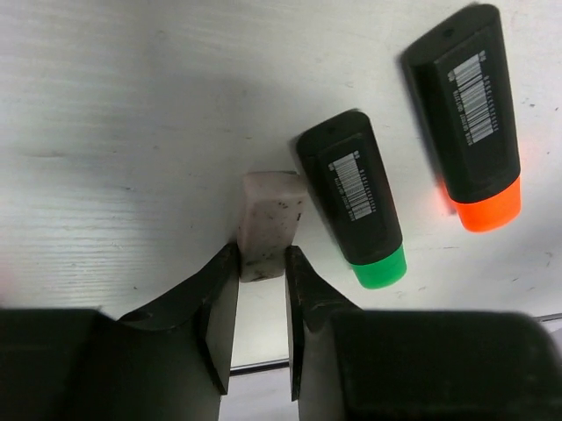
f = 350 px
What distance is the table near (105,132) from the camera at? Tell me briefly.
The depth is 9.3cm.
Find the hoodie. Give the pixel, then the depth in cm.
I'd need a view that shows the hoodie, and this one doesn't.
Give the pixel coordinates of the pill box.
I can't answer that: there isn't a pill box in the photo.
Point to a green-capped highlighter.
(351,210)
